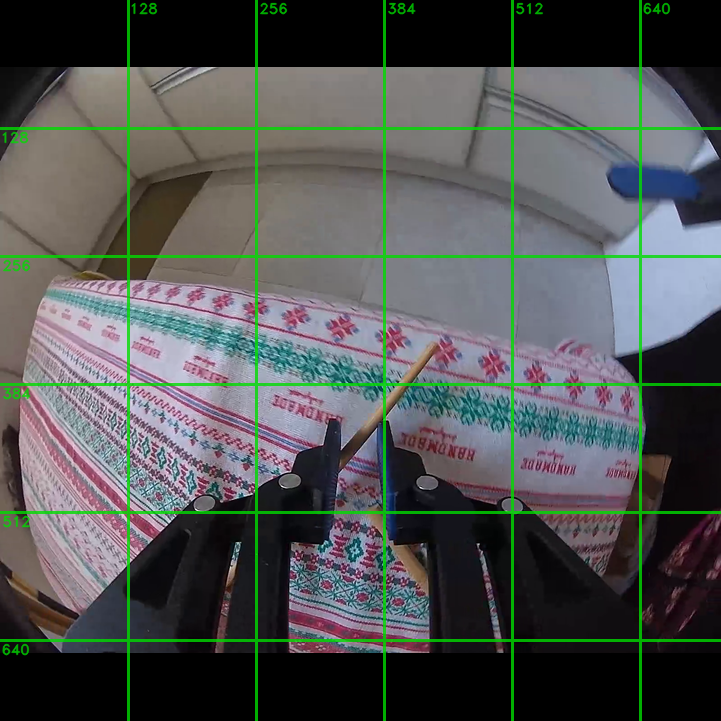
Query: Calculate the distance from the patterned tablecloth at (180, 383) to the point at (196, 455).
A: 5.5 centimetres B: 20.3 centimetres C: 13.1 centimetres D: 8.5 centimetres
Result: A
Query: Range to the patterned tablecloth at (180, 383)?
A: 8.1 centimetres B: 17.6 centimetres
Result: B
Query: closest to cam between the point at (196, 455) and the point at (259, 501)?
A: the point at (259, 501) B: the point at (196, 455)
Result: A
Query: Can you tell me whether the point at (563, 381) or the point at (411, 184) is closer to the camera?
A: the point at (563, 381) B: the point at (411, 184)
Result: A
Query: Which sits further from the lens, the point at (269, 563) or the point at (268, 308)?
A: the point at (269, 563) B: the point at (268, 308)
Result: B
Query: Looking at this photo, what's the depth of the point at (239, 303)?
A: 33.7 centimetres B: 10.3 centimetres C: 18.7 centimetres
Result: C
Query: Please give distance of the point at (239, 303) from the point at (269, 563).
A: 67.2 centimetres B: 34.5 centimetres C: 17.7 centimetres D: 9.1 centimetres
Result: C
